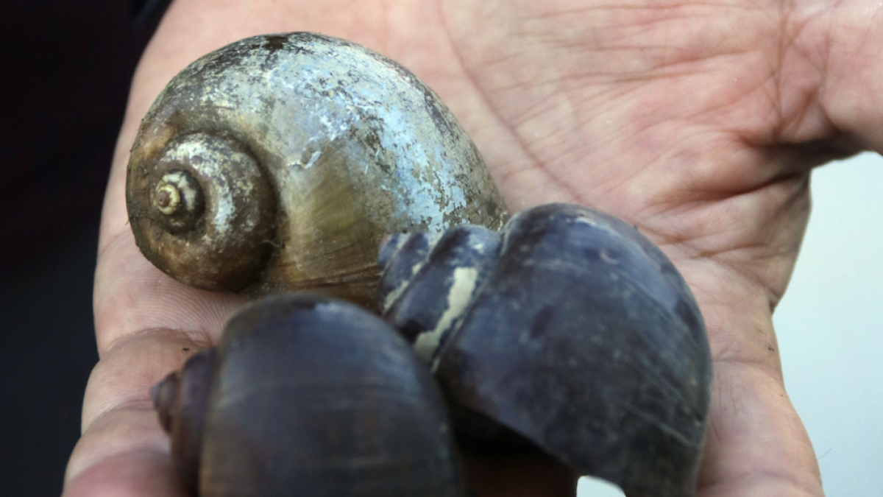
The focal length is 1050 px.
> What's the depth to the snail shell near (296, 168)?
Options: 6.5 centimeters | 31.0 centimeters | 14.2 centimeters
14.2 centimeters
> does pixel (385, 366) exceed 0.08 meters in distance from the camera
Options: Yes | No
Yes
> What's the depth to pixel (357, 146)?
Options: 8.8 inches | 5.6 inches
5.6 inches
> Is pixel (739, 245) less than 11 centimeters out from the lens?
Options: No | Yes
No
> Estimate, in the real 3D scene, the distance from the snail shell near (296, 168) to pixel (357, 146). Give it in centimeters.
0.9 centimeters
